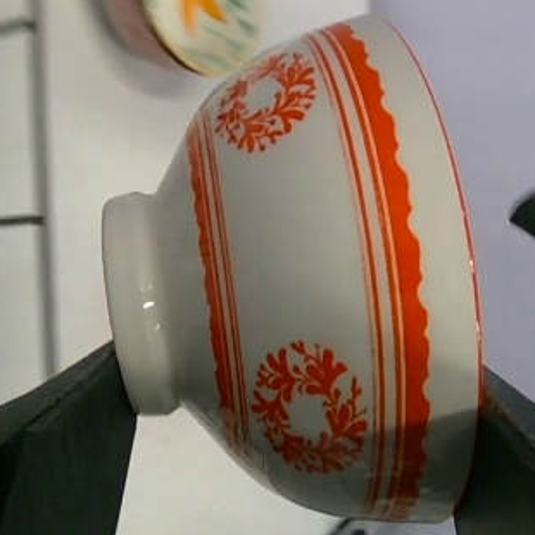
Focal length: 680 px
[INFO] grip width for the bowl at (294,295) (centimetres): 6.6
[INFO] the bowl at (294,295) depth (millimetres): 110
